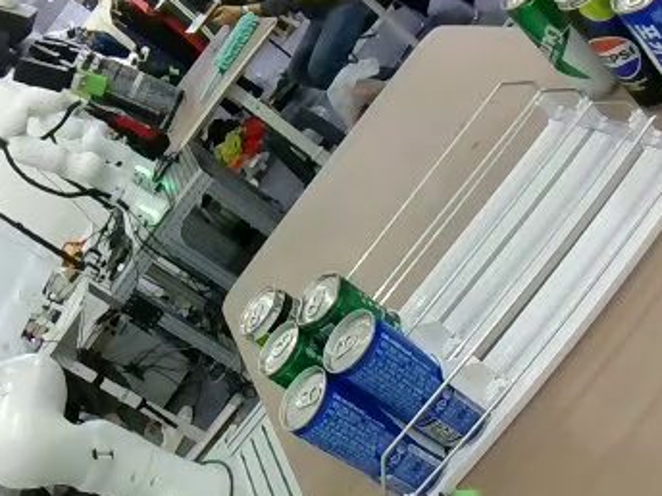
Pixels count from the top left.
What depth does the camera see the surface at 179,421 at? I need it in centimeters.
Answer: 300.7 cm
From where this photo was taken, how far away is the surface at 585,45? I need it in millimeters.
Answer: 623 mm
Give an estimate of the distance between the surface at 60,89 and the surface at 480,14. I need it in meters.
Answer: 2.953 m
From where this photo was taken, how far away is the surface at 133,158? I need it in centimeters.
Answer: 307.4 cm
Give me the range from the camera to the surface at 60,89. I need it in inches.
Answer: 29.2 in
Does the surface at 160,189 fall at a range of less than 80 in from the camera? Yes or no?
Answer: no
